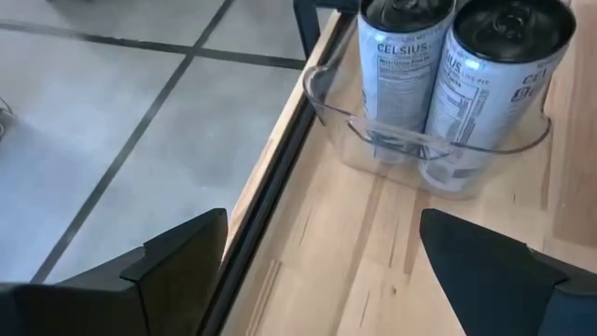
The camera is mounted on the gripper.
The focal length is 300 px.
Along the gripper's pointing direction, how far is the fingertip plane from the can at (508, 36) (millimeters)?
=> 72 millimeters
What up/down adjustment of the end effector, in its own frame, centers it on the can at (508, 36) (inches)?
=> up by 2.7 inches
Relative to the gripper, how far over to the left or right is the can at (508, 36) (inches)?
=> right by 3.8 inches
